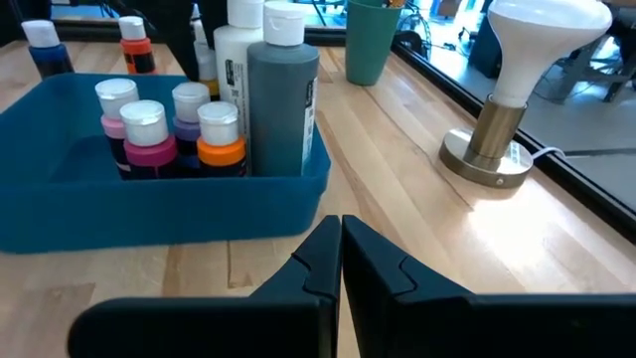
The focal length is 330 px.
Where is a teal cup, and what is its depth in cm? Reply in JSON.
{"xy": [372, 19], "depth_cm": 47.3}
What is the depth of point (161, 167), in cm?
22.6
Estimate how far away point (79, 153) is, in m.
0.333
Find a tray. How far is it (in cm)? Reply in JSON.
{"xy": [72, 209], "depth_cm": 20.8}
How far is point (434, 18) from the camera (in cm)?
470.9
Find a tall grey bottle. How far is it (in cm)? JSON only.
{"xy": [283, 59], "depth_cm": 20.3}
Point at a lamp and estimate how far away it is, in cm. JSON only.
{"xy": [544, 28], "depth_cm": 25.5}
